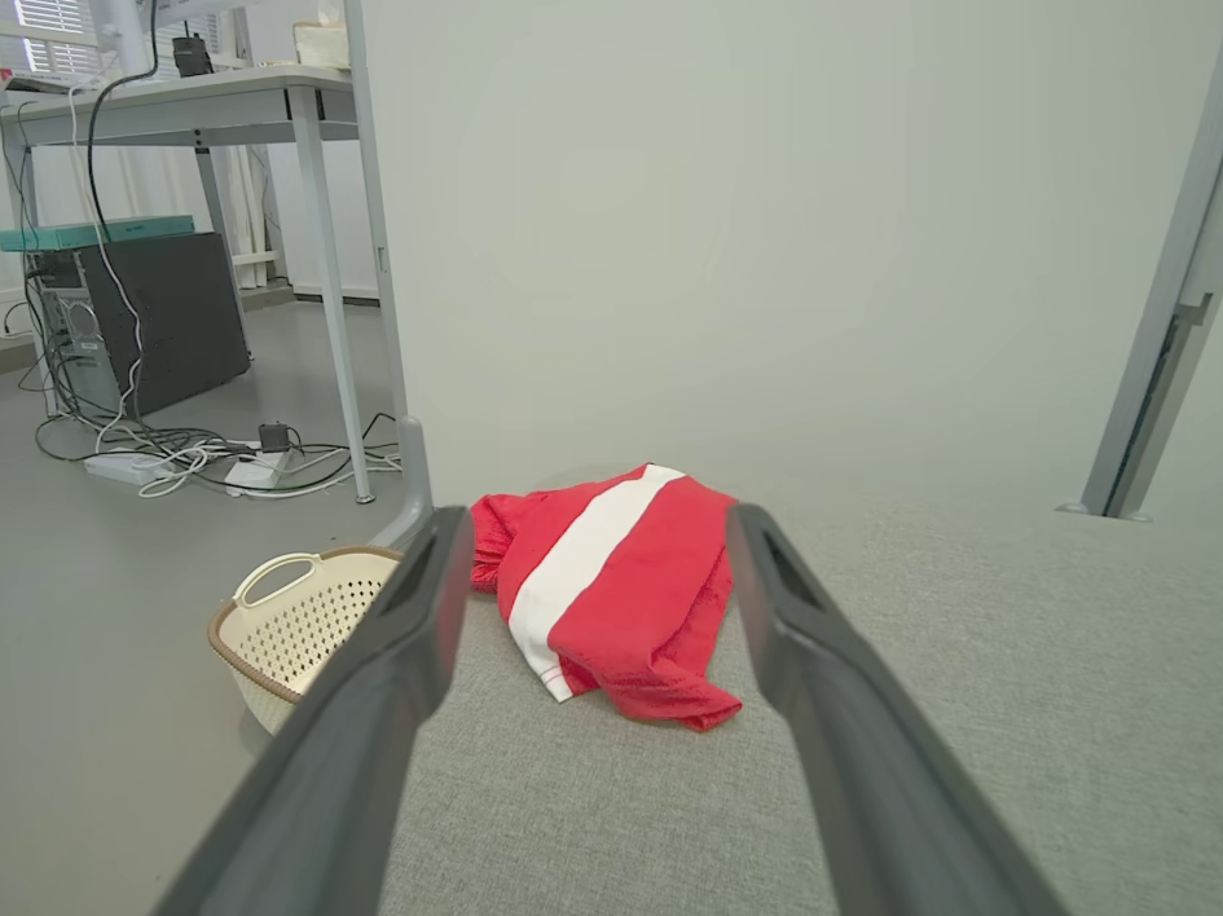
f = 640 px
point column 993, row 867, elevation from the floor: 6.9 inches.
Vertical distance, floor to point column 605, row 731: 0.0 inches.
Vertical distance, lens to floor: 9.0 inches.
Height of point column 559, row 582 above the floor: 1.3 inches.
